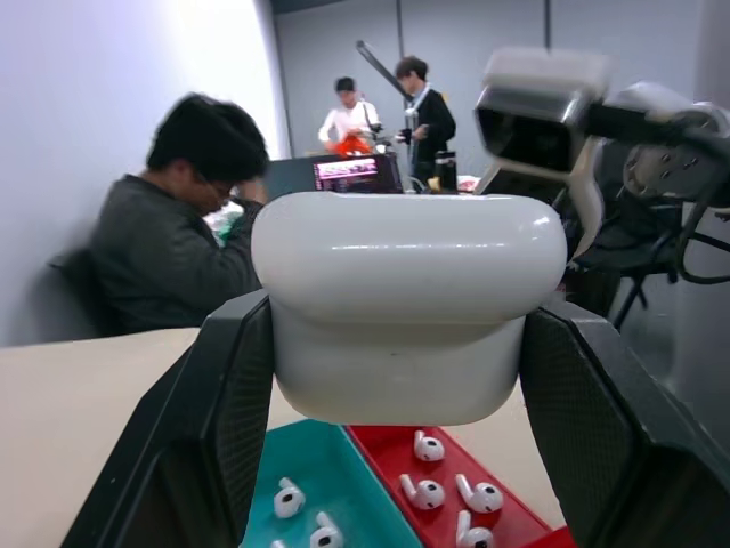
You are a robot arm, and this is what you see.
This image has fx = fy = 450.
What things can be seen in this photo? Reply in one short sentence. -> The photo shows a white case in a gripper, earbuds in teal and red trays, a table, three people, a screen and some robot equipment.
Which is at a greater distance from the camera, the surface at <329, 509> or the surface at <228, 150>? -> surface at <228, 150>
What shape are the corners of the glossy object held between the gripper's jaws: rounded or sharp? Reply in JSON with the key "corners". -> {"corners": "rounded"}
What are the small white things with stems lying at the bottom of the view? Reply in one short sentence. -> They are wireless earbuds.
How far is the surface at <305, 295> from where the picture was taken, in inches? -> 3.1
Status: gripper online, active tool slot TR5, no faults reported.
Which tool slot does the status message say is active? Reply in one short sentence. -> The active tool slot is TR5.
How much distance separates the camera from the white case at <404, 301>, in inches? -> 3.1
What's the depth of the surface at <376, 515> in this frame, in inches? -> 11.2
